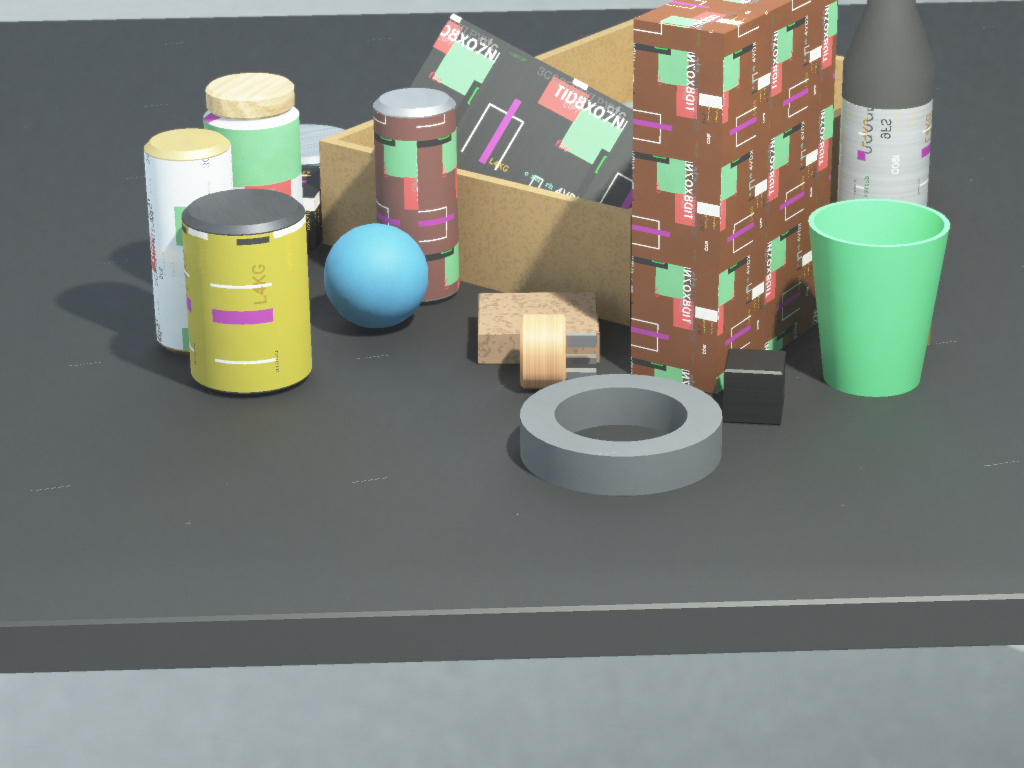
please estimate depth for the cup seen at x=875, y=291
1.56 m
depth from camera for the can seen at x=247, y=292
1.57 m
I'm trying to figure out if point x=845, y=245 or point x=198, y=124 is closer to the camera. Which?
point x=845, y=245
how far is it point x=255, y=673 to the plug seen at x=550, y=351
1.36 m
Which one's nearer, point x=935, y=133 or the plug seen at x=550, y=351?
the plug seen at x=550, y=351
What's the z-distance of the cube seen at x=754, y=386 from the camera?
1.55 m
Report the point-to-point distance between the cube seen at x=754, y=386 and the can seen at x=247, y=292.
0.30 m
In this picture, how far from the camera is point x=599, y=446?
1.47 m
